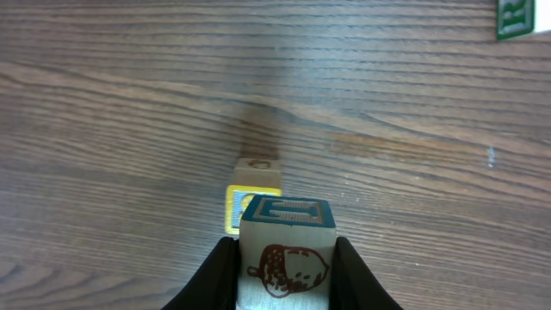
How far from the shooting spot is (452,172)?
0.219 meters

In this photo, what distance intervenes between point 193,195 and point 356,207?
0.428 feet

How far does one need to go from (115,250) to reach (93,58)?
0.151m

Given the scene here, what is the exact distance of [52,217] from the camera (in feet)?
0.730

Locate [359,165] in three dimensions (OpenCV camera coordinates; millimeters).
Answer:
(64, 8, 216)

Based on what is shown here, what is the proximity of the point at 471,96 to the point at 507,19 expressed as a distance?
52 millimetres

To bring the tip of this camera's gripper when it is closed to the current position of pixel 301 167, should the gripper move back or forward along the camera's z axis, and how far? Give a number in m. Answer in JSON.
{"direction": "forward", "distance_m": 0.121}

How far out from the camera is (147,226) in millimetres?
225

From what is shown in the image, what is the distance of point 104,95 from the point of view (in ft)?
0.661

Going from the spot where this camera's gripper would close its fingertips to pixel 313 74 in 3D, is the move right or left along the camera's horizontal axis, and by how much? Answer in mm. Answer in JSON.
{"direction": "right", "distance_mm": 28}

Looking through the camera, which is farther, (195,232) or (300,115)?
(195,232)

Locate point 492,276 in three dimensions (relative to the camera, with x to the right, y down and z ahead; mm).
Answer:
(187, 105, 240)

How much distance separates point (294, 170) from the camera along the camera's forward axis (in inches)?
8.54

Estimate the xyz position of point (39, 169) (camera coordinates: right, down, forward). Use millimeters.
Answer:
(-183, 10, 213)

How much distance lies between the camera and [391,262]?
9.29 inches

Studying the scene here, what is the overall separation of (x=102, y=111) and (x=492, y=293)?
14.02 inches

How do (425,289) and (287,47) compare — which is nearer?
(287,47)

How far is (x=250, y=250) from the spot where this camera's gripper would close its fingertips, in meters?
0.013

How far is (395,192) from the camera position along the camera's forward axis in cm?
22.2

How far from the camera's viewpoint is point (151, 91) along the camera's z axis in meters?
0.202

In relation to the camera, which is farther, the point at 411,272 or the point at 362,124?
the point at 411,272

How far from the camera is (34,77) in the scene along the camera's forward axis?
0.649ft

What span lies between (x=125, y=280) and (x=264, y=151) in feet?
0.537

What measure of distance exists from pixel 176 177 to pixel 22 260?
15.2 cm

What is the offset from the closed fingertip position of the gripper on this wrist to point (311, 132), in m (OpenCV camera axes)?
(0.027, -0.051, 0.115)
